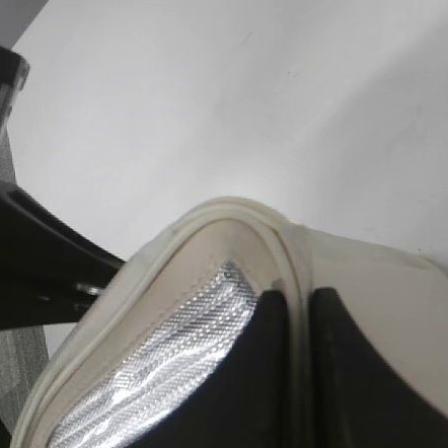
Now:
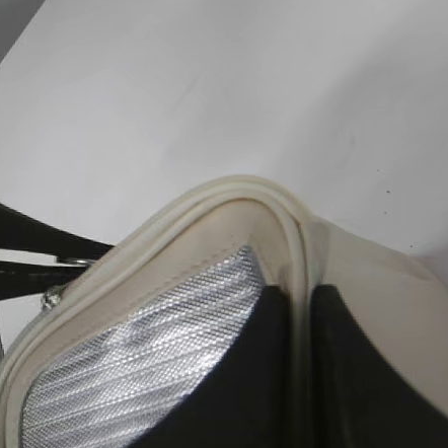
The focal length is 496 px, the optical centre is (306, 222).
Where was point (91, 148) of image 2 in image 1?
[127, 105]
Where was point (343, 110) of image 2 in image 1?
[395, 76]
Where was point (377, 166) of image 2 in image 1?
[429, 137]
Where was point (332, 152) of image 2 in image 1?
[381, 120]
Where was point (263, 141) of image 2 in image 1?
[306, 105]
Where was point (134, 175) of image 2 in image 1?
[170, 135]
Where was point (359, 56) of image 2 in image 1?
[416, 18]
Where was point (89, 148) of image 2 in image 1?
[125, 105]
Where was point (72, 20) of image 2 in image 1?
out of view
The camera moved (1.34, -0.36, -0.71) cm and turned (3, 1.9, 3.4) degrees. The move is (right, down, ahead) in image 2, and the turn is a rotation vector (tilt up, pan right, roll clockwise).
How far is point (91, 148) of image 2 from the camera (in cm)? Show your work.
In image 1: (127, 105)
Lens distortion: small
Corrected for the turn = (127, 105) rotated by (-3, -1.9, -3.4) degrees = (104, 142)
Parallax in x = 104 − 91 = 13 px
Pixels from centre = 104 − 306 = -202 px
Depth = (focal length × move right − pixels from centre × move ahead) ÷ parallax = (496 × 1.34 − (-202) × (-0.71)) ÷ 13 = (664.64 − 143.42) ÷ 13 = 521.22 ÷ 13 = 40.1 cm
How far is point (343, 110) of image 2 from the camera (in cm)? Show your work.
In image 1: (395, 76)
Lens distortion: small
Corrected for the turn = (395, 76) rotated by (-3, -1.9, -3.4) degrees = (369, 100)
Parallax in x = 369 − 343 = 26 px
Pixels from centre = 369 − 306 = 63 px
Depth = (focal length × move right − pixels from centre × move ahead) ÷ parallax = (496 × 1.34 − 63 × (-0.71)) ÷ 26 = (664.64 − (-44.73)) ÷ 26 = 709.37 ÷ 26 = 27.3 cm
